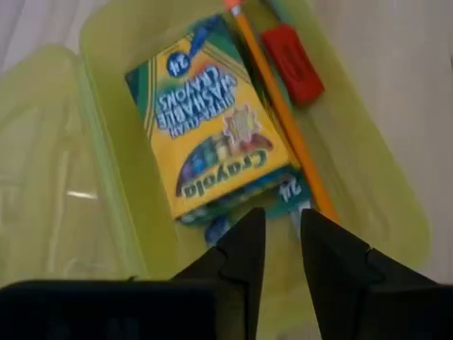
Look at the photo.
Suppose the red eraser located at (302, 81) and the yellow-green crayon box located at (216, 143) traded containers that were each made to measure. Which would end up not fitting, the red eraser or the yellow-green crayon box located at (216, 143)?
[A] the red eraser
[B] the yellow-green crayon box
B
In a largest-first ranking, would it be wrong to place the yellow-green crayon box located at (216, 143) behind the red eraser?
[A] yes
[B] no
A
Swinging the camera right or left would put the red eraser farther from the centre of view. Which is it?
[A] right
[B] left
B
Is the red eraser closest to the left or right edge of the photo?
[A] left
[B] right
B
